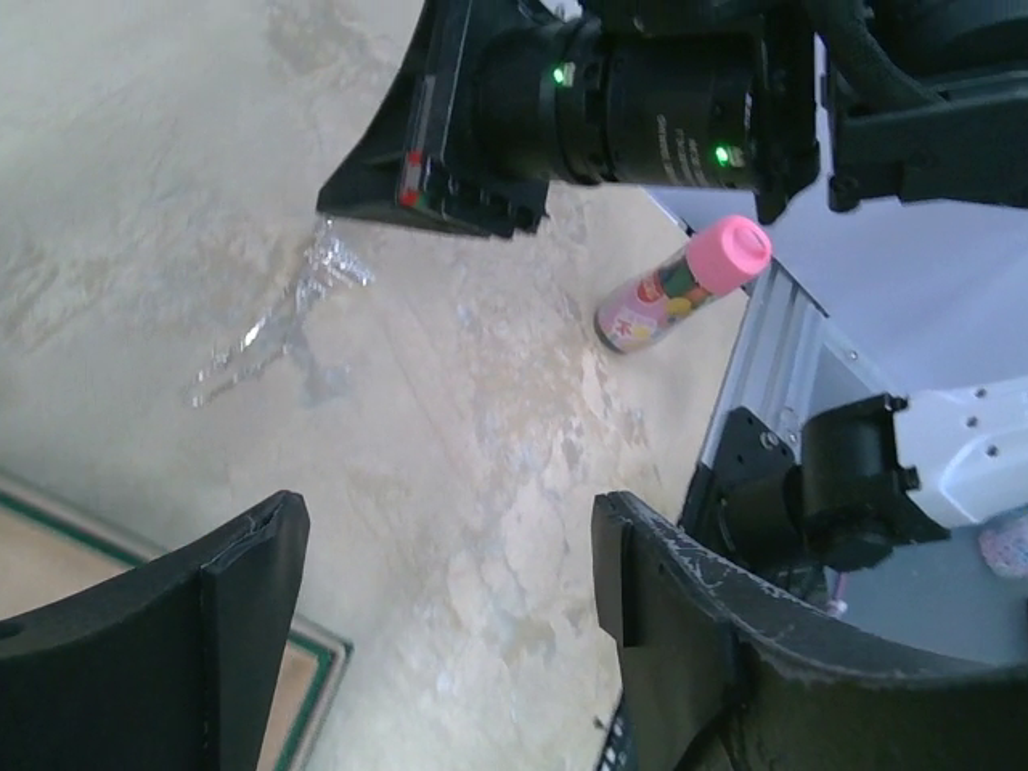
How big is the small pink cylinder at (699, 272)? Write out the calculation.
Physical size ≈ 13.1 cm
Endpoints: (599, 337), (762, 232)
Size in the image = √((762 - 599)² + (337 - 232)²) = 194 px
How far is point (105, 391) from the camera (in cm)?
31.7
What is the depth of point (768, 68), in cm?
19.8
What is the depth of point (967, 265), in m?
0.595
